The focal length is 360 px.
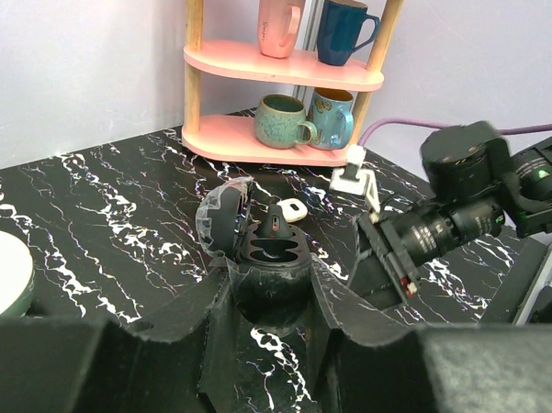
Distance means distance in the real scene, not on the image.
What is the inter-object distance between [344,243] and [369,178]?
0.24 m

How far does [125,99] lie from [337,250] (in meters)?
0.50

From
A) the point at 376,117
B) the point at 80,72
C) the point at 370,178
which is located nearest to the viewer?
the point at 370,178

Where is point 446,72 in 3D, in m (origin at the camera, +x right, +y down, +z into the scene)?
(0.364, -0.286, 0.761)

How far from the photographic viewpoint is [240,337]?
0.10 meters

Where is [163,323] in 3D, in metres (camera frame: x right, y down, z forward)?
(-0.023, 0.024, 0.073)

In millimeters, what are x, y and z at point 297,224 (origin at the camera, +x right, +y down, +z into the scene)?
(37, 31, 622)

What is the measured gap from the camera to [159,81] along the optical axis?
0.73m

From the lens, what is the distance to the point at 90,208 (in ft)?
1.86

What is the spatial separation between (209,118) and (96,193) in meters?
0.31

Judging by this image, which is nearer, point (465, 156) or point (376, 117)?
point (465, 156)

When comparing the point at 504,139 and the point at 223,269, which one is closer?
the point at 223,269

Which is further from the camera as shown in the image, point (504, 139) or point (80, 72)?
point (80, 72)

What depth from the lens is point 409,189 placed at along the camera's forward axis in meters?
0.78

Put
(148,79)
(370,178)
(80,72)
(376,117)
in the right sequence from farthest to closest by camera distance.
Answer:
(376,117) > (148,79) > (80,72) > (370,178)

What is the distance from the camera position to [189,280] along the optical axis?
490 mm

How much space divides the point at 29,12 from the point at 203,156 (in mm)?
353

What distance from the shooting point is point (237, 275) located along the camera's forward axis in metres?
0.11

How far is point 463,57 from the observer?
0.73m

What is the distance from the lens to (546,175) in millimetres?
324

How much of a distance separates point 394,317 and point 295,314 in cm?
44.1

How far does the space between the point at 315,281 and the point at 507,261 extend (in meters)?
0.68

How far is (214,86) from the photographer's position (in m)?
0.84
